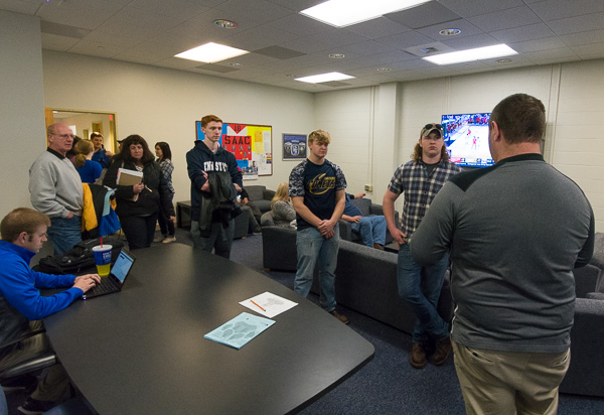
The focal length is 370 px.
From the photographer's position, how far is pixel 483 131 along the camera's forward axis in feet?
20.1

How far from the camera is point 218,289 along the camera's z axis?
1833mm

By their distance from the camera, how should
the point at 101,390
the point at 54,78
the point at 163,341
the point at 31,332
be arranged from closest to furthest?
1. the point at 101,390
2. the point at 163,341
3. the point at 31,332
4. the point at 54,78

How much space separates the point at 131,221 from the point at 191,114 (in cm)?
374

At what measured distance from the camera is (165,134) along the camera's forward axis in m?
6.19

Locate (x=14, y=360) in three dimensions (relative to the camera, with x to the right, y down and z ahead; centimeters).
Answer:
(-120, 64, 153)

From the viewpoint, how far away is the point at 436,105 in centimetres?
680

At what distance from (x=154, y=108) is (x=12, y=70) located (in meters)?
2.63

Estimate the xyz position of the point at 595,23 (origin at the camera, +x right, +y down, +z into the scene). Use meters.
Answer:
(2.94, -1.84, 3.66)

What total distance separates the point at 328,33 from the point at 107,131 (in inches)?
147

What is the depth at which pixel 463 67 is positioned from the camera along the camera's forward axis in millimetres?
5816

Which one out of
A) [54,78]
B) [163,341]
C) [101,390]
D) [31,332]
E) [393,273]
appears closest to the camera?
[101,390]

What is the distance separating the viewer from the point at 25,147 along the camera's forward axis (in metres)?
3.54

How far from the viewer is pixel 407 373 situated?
2406 mm

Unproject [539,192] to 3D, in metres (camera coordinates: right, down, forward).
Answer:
(0.72, -0.04, 1.11)

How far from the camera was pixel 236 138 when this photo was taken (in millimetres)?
7168

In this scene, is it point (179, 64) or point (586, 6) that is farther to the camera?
point (179, 64)

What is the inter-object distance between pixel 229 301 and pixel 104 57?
5234 mm

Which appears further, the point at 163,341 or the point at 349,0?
the point at 349,0

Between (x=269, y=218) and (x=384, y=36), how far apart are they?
251 centimetres

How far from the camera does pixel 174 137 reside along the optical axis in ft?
20.7

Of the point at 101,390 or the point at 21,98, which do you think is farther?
the point at 21,98

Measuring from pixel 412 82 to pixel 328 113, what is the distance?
2090 mm
